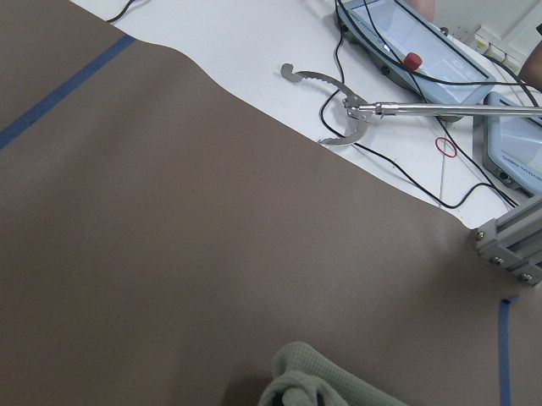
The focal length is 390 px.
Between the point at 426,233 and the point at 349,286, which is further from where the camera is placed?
the point at 426,233

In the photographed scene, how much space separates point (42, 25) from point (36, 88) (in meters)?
0.07

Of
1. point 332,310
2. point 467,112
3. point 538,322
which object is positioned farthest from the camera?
point 467,112

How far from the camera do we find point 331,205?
334 mm

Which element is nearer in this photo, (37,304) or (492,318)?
(37,304)

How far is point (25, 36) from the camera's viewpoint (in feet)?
1.01

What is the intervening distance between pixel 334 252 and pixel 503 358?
6.30 inches

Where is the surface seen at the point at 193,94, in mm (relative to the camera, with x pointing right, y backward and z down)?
(-68, -344, -97)

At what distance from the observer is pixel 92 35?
13.26 inches

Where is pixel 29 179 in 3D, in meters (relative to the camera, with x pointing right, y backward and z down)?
(-0.153, -0.249, -0.016)

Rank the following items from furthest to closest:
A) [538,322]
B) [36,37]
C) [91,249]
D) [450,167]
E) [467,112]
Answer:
[467,112]
[450,167]
[538,322]
[36,37]
[91,249]

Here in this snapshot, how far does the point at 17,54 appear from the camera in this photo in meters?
0.30

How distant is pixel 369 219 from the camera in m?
0.34

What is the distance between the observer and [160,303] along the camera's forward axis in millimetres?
238

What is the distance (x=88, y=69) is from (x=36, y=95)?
48 millimetres

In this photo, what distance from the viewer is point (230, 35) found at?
59.6 centimetres

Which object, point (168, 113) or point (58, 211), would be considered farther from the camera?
point (168, 113)

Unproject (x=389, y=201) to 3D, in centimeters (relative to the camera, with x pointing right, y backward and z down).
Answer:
(10.9, -36.3, -0.3)

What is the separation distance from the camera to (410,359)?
0.922 feet

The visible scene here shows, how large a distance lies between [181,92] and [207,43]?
26.2 centimetres

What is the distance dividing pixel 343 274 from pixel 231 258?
3.47 inches

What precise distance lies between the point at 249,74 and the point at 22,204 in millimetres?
390

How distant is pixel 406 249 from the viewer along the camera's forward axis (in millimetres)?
338
